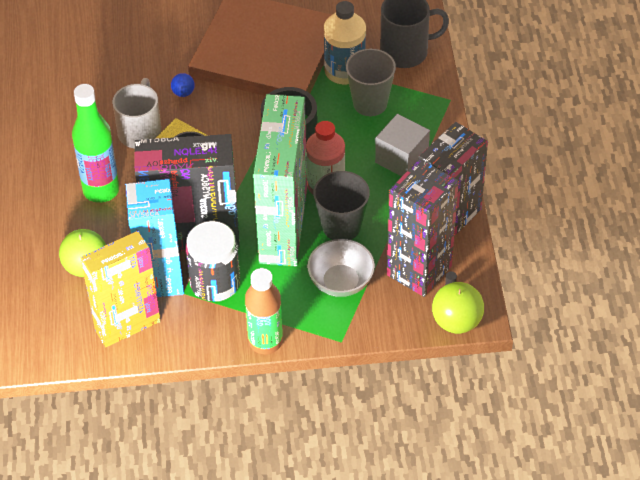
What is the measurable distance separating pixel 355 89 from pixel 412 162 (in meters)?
0.161

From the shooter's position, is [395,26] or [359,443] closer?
[395,26]

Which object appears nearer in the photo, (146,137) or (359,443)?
(146,137)

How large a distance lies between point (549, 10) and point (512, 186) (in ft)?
1.810

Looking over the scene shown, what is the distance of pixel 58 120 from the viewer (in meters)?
2.886

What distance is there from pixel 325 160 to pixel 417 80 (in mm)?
316

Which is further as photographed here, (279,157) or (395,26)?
(395,26)

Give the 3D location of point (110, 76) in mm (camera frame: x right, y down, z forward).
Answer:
(-358, -279, 2947)

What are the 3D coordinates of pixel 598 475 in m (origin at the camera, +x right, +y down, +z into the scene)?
(0.534, 0.452, 3.307)

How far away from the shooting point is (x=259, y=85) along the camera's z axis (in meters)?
2.898

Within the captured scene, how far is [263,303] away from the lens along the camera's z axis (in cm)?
249.8

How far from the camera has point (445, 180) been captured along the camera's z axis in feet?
8.278

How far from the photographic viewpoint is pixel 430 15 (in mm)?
2914

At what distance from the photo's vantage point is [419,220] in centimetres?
251.9

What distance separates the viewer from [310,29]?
2969 millimetres

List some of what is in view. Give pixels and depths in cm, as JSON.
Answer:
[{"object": "box", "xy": [421, 227], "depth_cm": 252.8}]

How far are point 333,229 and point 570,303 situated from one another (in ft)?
3.302

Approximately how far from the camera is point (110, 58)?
2.973 meters
